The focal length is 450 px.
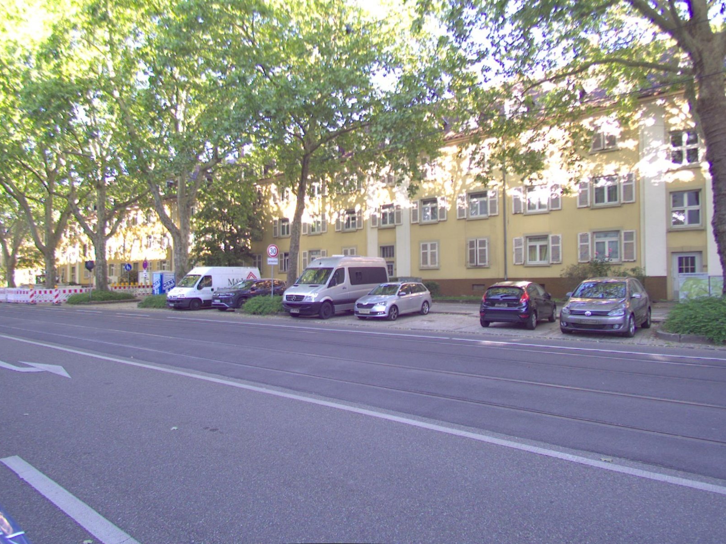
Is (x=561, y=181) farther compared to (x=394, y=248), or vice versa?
(x=394, y=248)

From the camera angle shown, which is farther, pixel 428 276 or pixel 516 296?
pixel 428 276

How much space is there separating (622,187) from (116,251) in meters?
53.8

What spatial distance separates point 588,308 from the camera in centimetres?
1249

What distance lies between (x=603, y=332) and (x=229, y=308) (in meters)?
16.3

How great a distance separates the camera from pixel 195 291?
940 inches

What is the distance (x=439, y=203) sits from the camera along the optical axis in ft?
98.4

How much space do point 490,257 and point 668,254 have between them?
28.8 feet

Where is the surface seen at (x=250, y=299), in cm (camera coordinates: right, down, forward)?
(-578, 140, 2297)

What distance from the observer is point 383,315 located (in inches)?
682

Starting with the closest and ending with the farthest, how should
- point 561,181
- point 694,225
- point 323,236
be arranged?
point 694,225
point 561,181
point 323,236

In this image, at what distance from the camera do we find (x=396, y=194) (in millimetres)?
31860

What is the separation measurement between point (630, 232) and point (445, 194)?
419 inches

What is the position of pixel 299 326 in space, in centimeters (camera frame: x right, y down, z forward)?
(-216, 180, 1519)

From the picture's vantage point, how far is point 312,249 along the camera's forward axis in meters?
36.6

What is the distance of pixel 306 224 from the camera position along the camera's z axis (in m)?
36.9

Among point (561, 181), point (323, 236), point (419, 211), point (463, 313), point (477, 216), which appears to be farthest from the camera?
point (323, 236)

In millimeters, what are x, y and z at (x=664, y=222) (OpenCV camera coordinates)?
(14663, -2354, 22984)

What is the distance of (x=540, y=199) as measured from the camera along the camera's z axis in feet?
88.6

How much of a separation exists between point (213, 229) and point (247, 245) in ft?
14.0

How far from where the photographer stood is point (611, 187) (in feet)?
81.8

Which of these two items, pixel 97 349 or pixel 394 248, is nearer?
pixel 97 349

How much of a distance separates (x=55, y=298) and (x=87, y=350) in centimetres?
2778
